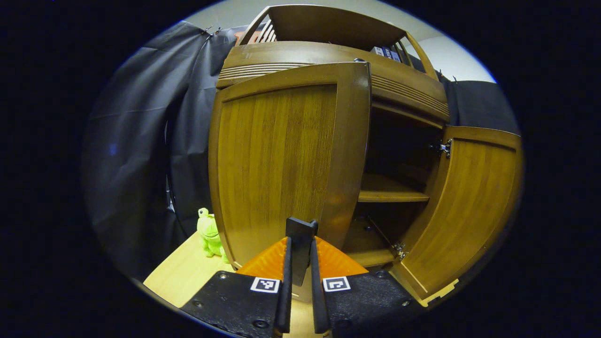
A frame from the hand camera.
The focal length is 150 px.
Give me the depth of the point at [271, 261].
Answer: 0.089 meters
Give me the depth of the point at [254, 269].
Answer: 0.077 meters
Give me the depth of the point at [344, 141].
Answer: 0.114 meters
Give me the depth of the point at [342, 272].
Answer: 0.073 meters
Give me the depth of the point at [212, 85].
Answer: 0.479 meters
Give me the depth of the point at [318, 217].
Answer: 0.143 meters
